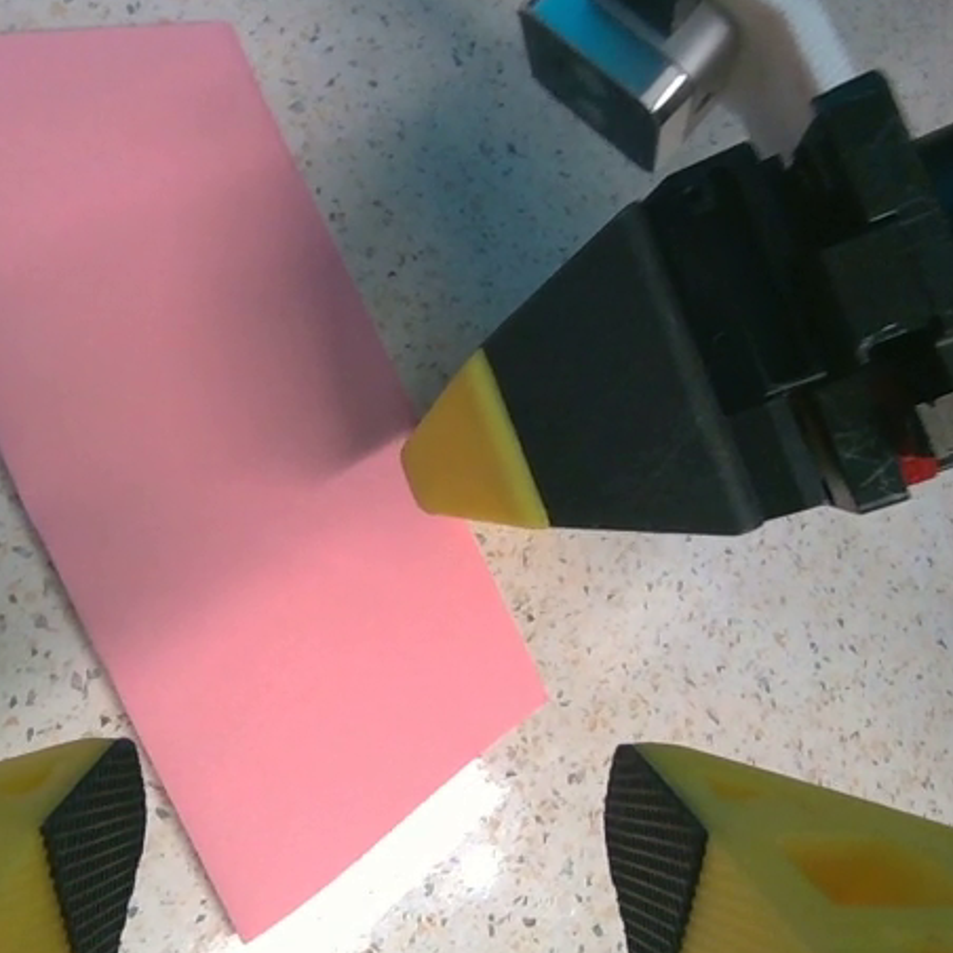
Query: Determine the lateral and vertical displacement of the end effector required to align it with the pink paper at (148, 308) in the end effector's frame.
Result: 2.1 in left, 0.9 in up.
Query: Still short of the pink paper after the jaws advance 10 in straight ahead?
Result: No.
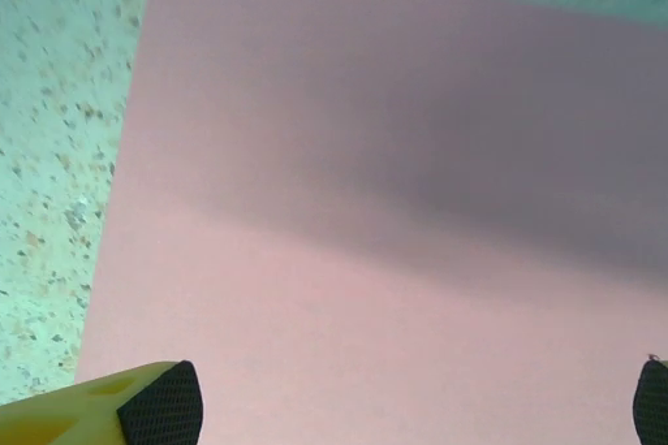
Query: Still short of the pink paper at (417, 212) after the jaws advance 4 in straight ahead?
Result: No.
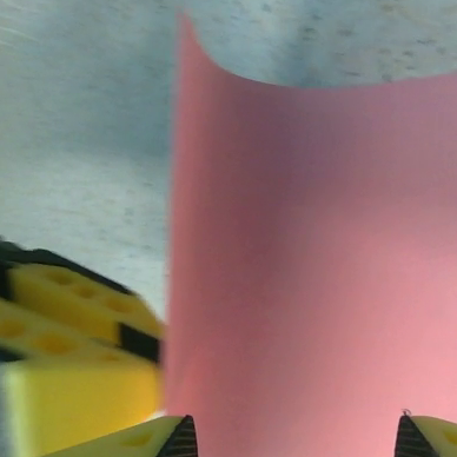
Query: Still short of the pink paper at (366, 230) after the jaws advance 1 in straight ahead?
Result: Yes.
